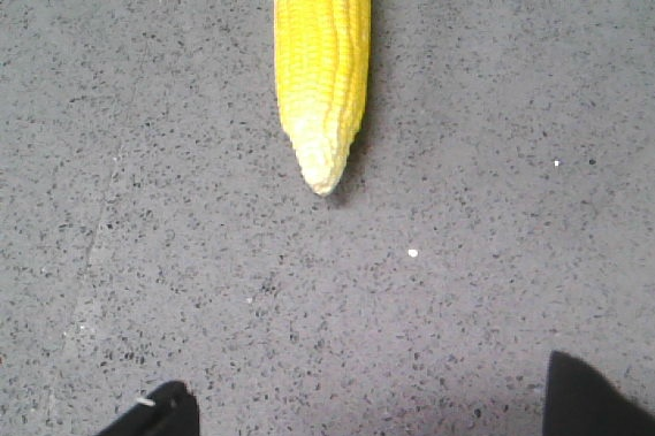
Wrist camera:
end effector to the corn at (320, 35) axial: 0.19 m
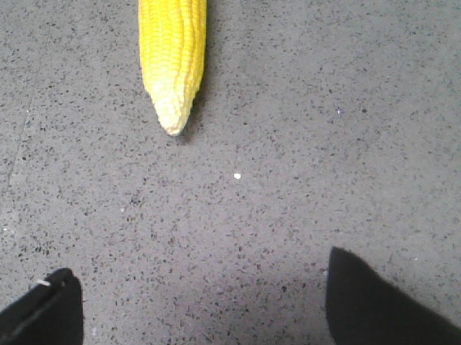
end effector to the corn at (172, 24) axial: 0.18 m
